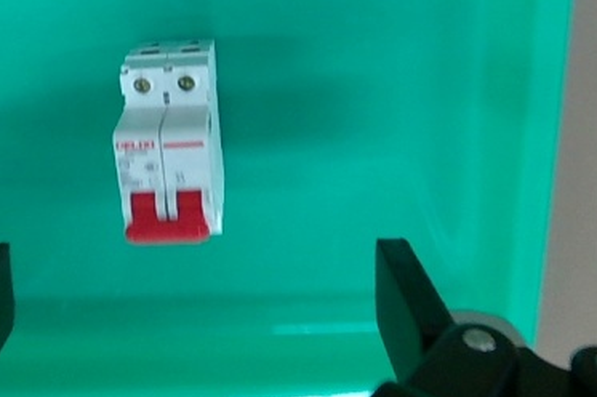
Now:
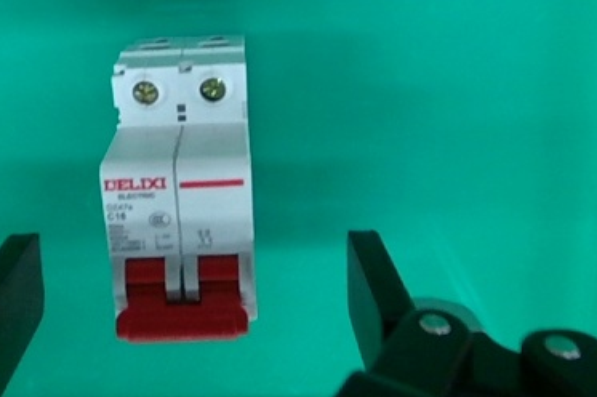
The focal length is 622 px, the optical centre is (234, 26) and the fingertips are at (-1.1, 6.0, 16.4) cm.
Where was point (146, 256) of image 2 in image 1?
[143, 191]
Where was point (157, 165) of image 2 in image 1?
[149, 133]
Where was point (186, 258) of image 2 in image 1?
[169, 192]
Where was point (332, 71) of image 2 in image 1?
[277, 61]
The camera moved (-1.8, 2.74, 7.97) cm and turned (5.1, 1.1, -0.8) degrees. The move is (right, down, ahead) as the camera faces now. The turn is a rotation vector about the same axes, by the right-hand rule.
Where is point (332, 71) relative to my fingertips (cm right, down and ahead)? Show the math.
Match in image 1: (277, 61)
Lens distortion: small
Corrected for the turn = (277, 61) rotated by (-5.1, -1.1, 0.8) degrees = (264, 117)
Disparity in x = 264 - 332 = -68 px
Pixels from centre = 264 - 234 = 30 px
Depth = (focal length · move right - pixels from centre · move ahead) / disparity = (622 · (-1.8) - 30 · 7.97) / (-68) = (-1119.6 - 239.1) / (-68) = -1358.7 / (-68) = 20.0 cm
Right of the camera = (x - centre x) · depth / focal length = (332 - 234) · 20.0 / 622 = 3.2 cm
Down from the camera = (y - centre y) · depth / focal length = (71 - 26) · 20.0 / 622 = 1.4 cm
From the fingertips = (right, down, depth) - fingertips = (3.2, 1.4, 20.0) - (-1.1, 6.0, 16.4) = (4.3, -4.6, 3.6) cm
Between the fingers? no
